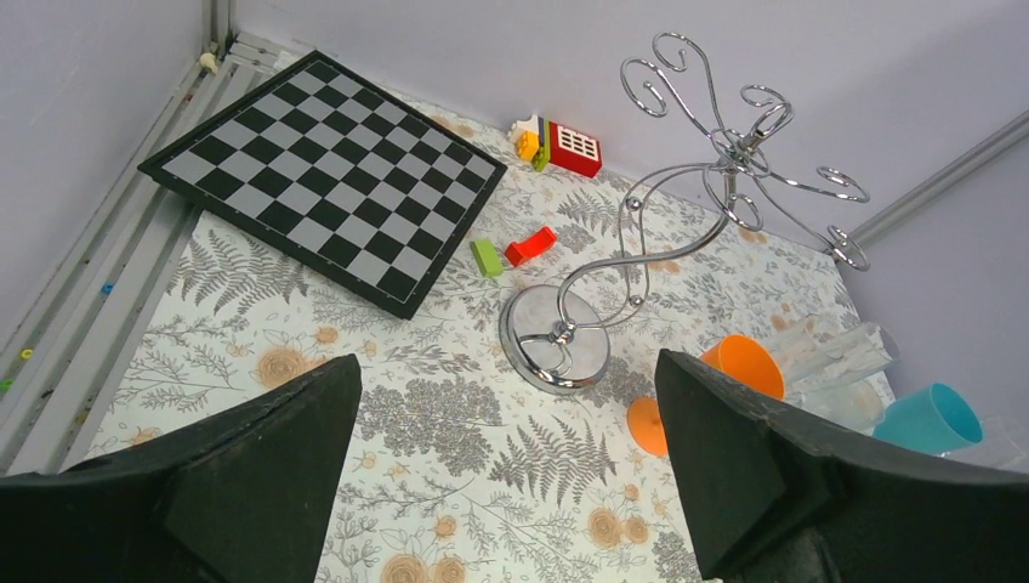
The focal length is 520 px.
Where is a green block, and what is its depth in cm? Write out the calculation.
Location: (490, 267)
Endpoints: (480, 239), (494, 276)
Size in pixels = √((494 − 480)² + (276 − 239)²) = 40 px
Actual size ≈ 5.3 cm
Depth = focal length × actual size / size in pixels = 520 × 5.3 / 40 = 68.9 cm
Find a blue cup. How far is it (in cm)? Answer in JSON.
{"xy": [931, 422], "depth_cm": 63.7}
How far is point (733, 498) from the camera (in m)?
0.098
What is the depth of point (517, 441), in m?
0.557
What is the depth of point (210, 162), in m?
0.557
